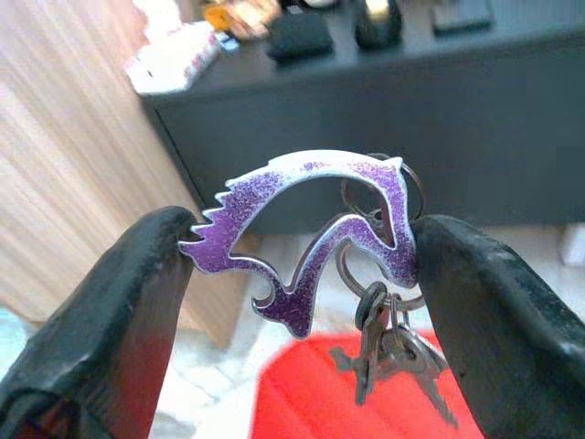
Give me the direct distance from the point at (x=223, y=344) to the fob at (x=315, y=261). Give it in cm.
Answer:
~77.5 centimetres.
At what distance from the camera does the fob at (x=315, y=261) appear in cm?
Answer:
~9.2 centimetres.
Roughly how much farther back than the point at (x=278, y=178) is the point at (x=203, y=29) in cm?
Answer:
~50.6 centimetres.
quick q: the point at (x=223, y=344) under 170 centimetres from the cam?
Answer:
Yes.
